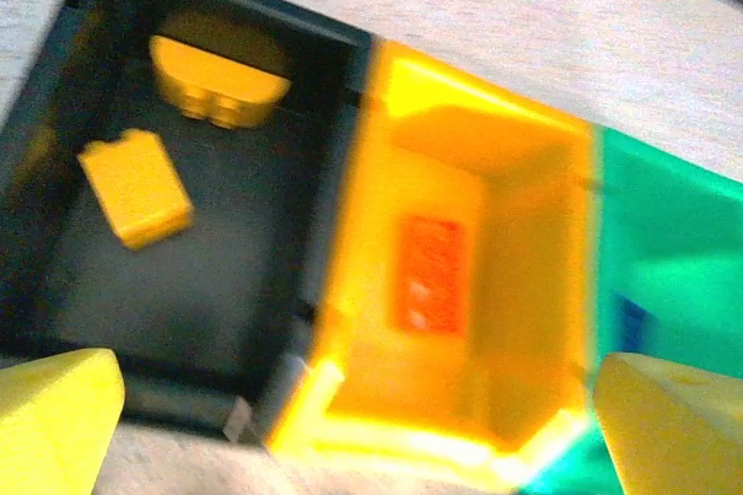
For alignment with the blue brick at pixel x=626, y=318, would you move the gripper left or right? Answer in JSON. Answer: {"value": "right"}
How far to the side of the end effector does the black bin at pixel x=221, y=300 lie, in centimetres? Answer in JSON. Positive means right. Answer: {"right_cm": -6.7}
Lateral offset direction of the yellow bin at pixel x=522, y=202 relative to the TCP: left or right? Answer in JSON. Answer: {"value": "right"}
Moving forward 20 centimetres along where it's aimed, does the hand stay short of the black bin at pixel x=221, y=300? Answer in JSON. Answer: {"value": false}
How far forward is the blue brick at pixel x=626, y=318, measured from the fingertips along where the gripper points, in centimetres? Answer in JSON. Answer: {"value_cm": 15.8}
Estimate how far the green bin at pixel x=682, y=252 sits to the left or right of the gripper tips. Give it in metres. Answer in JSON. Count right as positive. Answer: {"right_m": 0.204}
